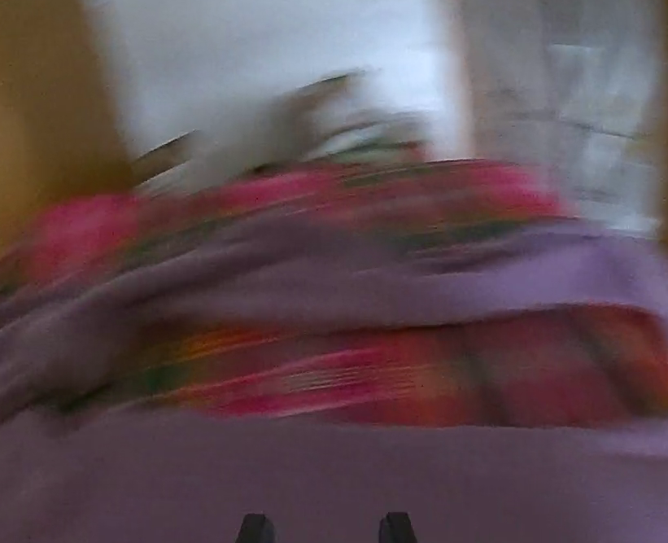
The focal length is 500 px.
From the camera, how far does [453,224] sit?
452 mm

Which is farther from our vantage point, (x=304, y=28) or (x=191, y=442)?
(x=304, y=28)

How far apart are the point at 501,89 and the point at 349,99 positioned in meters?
0.68

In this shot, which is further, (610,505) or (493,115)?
(493,115)

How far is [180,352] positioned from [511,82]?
165.8 cm

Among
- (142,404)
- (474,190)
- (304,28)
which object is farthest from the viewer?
(304,28)

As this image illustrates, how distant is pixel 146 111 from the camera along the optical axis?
1468 mm

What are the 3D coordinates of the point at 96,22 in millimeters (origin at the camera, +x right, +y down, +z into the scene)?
(-671, -780, 1236)

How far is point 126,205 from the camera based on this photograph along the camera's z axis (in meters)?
0.66

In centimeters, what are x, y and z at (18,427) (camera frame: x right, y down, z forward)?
(-22.0, 9.5, 28.6)

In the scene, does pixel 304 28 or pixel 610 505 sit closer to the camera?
pixel 610 505

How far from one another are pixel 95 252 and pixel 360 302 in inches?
16.40

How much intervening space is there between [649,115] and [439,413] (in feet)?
6.34

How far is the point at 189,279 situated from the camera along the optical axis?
0.39m

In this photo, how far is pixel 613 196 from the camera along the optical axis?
1.78 meters

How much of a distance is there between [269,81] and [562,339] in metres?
1.33

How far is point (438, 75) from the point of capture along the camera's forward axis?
1.38 m

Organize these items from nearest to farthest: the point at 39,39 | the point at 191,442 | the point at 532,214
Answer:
the point at 191,442
the point at 532,214
the point at 39,39

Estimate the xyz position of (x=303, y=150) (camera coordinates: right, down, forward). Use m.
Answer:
(-0.092, -0.377, 1.515)

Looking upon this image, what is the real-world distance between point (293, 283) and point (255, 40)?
4.072 feet

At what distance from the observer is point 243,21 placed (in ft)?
4.38

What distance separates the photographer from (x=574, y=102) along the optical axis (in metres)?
1.63

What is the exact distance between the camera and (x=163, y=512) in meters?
0.21
